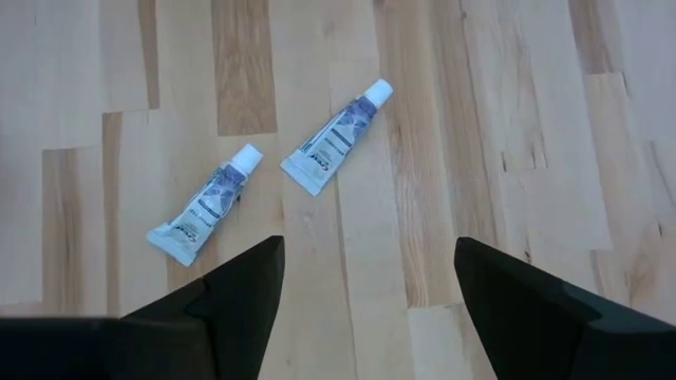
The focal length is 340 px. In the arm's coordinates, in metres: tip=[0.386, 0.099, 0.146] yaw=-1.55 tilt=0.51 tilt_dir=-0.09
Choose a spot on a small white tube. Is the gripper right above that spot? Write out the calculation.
Small white tube: at (180, 236)
Spot straight below the gripper: (339, 246)
Gap right in the image ≈ -0.116 m
Gap up in the image ≈ 0.006 m
Image right, in the arm's axes = (cos(yaw), sin(yaw)) = (cos(-1.55), sin(-1.55)) = (0.021, -1.000)
Image up, in the arm's axes = (-sin(yaw), cos(yaw)) = (1.000, 0.021)
Move = gap right × image right + gap up × image up = -0.116 × (0.021, -1.000) + 0.006 × (1.000, 0.021) = (0.004, 0.116) m
New position = tip + move = (0.386, 0.099) + (0.004, 0.116) = (0.390, 0.215) m
Length of the move = √(0.004² + 0.116²) = 0.116 m
Lined up (within 0.02 m)? 0.116 ≥ 0.02, so no
